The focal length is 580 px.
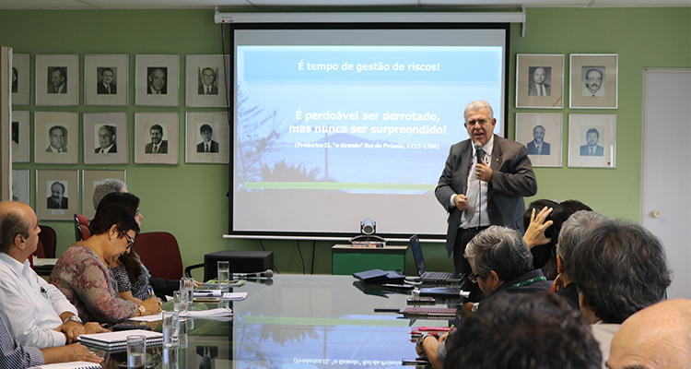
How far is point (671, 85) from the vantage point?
223 inches

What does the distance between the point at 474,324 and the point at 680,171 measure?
19.7ft

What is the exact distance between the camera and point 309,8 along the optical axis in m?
5.86

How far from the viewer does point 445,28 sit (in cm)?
564

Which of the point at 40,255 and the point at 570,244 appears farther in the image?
the point at 40,255

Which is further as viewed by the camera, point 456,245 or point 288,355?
point 456,245

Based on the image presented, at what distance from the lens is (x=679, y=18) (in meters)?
5.59

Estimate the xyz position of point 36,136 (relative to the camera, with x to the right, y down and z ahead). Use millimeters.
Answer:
(-3233, -506, 6117)

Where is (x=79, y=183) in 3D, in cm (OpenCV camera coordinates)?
(-277, -1, 610)

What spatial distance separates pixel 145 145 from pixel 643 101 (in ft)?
16.4

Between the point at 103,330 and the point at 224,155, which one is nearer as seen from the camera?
the point at 103,330

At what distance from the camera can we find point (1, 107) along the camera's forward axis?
3963 mm

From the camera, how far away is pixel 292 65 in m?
5.80

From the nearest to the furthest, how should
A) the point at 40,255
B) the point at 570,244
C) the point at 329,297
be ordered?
1. the point at 570,244
2. the point at 329,297
3. the point at 40,255

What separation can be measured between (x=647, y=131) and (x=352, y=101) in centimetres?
289

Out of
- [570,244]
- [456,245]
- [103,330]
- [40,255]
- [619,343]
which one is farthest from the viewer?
[40,255]

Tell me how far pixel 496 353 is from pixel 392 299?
2.54 m

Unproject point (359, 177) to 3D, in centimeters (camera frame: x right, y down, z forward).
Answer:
(14, -7, 581)

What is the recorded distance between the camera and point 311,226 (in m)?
5.86

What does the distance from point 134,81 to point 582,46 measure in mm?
4502

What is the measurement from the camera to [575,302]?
1.80 m

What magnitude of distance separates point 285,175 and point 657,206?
145 inches

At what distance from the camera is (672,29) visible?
5.60 m
